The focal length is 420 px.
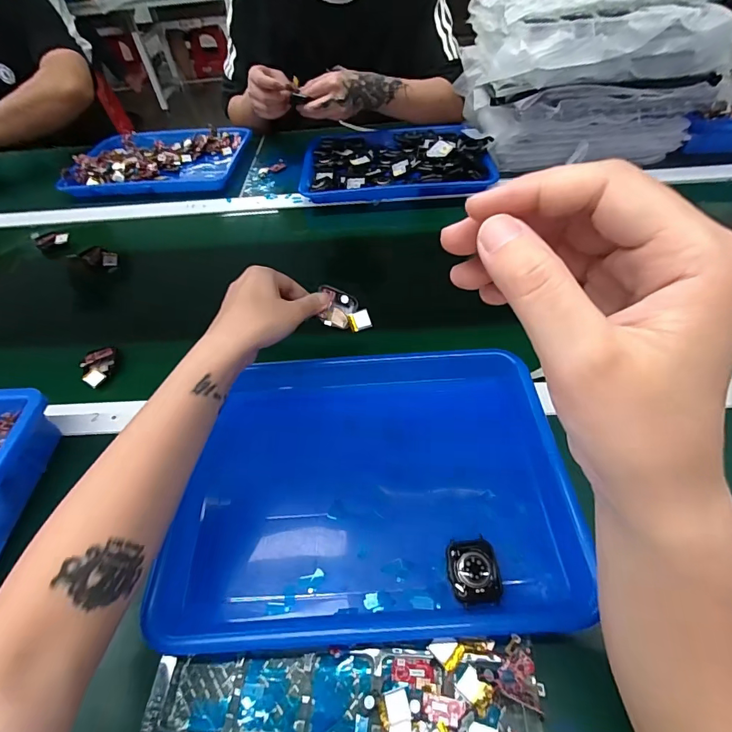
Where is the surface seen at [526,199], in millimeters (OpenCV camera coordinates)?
(52, -54, 135)

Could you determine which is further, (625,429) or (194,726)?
(194,726)

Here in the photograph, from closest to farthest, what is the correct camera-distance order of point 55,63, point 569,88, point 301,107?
point 569,88 → point 301,107 → point 55,63

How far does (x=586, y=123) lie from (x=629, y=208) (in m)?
0.703

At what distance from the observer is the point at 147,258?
1.343m

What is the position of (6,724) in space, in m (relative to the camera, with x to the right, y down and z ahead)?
(-0.171, 0.171, 0.199)

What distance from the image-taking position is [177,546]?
0.328 meters

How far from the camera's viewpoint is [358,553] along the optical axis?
33.1 cm

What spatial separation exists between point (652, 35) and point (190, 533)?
33.49 inches

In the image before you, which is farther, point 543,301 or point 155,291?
point 155,291

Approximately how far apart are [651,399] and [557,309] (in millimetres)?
39

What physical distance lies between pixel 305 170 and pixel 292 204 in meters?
0.070

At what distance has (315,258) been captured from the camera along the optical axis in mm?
823

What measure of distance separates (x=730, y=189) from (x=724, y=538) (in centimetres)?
84.2

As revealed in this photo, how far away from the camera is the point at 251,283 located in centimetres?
34.6

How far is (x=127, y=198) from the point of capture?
0.835m

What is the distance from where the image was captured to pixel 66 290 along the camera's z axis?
3.761 feet

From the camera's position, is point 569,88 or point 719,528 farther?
point 569,88

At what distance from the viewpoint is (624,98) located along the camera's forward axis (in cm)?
64.4

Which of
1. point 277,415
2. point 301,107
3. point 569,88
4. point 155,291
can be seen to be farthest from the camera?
point 155,291

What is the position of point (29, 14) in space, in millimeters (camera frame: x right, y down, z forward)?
(-737, -770, 917)

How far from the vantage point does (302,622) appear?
303 mm

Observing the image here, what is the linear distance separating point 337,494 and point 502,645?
0.534 feet
